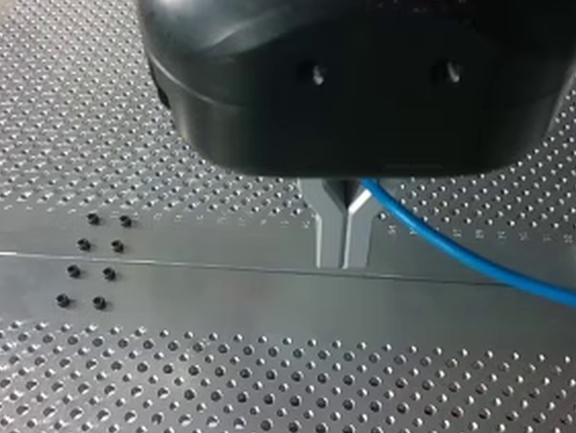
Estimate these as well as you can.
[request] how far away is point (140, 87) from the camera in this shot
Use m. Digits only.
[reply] 0.709
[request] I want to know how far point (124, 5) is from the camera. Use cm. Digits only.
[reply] 82.1
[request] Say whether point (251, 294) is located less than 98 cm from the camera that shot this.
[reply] yes
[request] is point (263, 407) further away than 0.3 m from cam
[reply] yes
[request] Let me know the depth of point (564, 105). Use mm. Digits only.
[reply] 693
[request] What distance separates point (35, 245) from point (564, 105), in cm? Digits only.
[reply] 56.7
